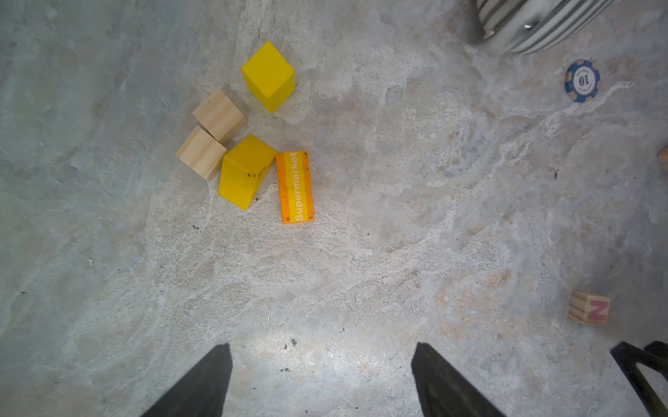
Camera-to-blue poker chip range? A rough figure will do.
10 inches

